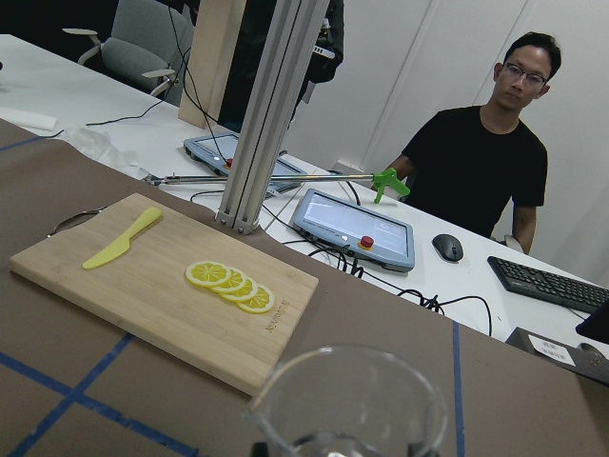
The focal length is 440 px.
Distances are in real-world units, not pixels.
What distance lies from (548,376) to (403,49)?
2030 millimetres

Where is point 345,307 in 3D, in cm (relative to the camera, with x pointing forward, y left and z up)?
(66.7, -6.1, -12.1)

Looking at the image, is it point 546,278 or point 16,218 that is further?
point 546,278

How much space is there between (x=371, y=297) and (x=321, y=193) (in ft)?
1.67

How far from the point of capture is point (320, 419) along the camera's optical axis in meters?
0.18

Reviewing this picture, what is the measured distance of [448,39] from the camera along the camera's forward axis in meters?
2.26

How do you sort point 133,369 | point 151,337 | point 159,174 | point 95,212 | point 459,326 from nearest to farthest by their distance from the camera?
point 133,369, point 151,337, point 95,212, point 459,326, point 159,174

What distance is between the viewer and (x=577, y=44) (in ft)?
7.02

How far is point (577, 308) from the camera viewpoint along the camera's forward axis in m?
1.15

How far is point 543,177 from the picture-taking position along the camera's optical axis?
165.8cm

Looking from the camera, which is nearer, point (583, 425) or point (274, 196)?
point (583, 425)

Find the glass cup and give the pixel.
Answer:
[346,410]

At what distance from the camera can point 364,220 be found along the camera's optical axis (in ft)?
3.71

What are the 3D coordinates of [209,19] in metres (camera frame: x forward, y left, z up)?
(1.237, 0.270, 0.584)

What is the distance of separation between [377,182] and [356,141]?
1.40 m

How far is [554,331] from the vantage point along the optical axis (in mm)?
1019

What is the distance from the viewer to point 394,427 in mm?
173

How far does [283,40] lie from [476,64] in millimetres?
1998
